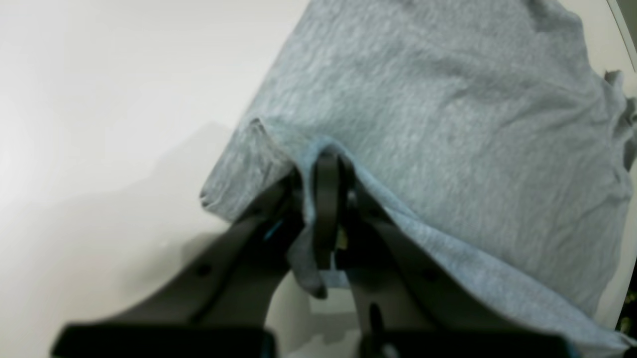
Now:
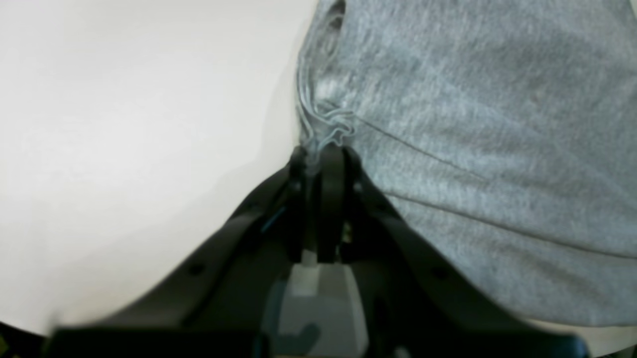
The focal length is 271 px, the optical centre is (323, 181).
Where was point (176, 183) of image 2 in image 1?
out of view
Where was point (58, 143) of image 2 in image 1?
out of view
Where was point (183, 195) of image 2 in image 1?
out of view
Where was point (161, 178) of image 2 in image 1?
out of view
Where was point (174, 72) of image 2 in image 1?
out of view
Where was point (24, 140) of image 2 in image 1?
out of view
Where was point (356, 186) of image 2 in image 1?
on the gripper
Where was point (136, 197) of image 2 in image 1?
out of view
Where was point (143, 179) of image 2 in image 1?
out of view
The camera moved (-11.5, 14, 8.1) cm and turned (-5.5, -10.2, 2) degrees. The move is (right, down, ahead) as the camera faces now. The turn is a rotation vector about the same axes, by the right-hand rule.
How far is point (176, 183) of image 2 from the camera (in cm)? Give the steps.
In image 1: out of view, so can't triangulate
Depth by eye ≈ 12.9 cm
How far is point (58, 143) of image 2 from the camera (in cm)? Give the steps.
In image 1: out of view, so can't triangulate
Depth by eye ≈ 11.6 cm
